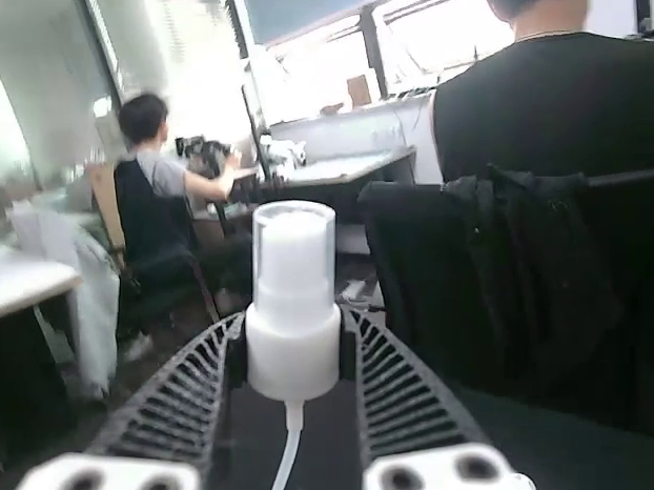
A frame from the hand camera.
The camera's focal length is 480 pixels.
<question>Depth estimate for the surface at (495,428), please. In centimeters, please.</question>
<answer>Roughly 45.7 centimeters.</answer>
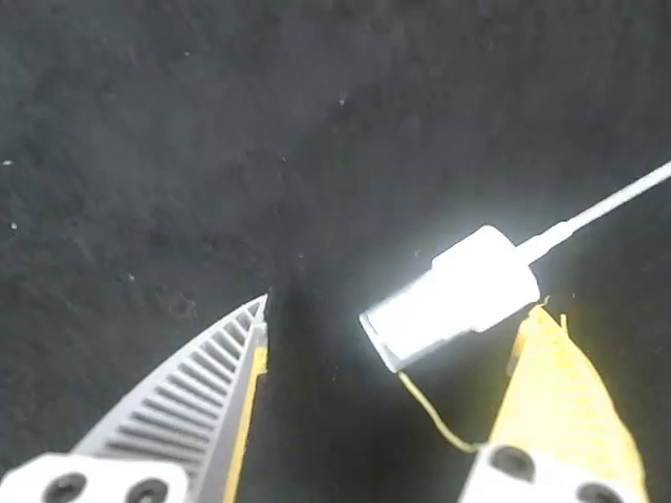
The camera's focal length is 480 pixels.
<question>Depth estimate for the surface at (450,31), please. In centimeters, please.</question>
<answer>Roughly 12.8 centimeters.</answer>
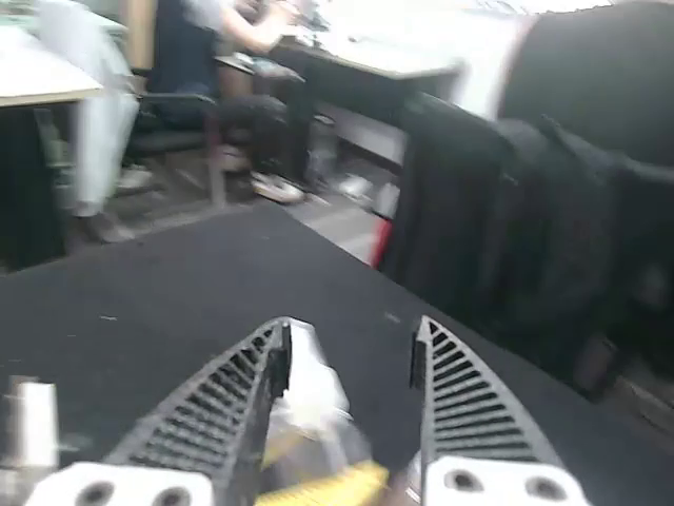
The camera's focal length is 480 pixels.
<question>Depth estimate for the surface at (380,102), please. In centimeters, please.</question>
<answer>Roughly 220.4 centimeters.</answer>
